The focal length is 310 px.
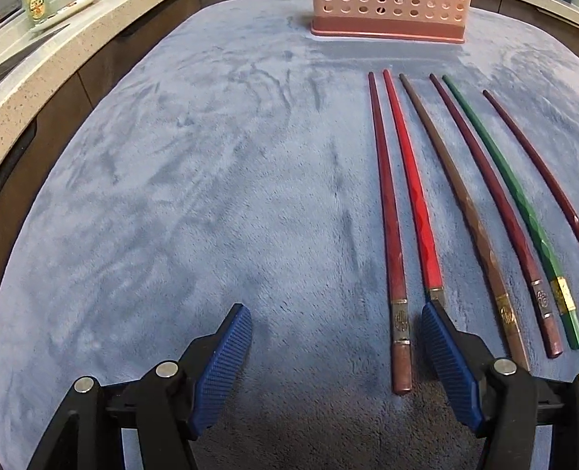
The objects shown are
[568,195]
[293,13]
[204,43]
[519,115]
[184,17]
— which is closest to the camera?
[568,195]

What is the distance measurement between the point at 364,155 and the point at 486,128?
103mm

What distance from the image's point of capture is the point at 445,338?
0.289 feet

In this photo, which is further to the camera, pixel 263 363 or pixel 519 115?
pixel 519 115

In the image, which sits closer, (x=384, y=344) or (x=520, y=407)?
(x=520, y=407)

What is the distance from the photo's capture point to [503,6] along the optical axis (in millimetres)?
525

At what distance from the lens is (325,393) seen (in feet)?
0.363

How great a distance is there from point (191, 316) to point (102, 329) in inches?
2.08

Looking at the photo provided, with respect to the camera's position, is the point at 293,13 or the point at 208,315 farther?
the point at 293,13

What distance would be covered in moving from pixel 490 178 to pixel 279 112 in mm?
148

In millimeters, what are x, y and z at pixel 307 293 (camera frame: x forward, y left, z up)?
(135, -8, -25)

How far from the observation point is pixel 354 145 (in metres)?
0.184

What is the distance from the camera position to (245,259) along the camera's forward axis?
147mm

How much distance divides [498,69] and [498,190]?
0.197 metres

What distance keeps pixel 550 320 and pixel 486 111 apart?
17.2cm

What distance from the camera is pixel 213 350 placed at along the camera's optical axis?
0.300 ft

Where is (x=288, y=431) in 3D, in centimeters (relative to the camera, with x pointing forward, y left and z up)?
(10.3, 0.3, -7.6)

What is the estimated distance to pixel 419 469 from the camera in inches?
3.42

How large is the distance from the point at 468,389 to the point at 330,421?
59mm

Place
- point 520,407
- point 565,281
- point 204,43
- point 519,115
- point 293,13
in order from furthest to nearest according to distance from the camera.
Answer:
point 293,13 → point 204,43 → point 519,115 → point 565,281 → point 520,407

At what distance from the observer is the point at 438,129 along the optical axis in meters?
0.187

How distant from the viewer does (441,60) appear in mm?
247

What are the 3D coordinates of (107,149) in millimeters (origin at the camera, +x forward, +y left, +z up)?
(213, 149, 65)
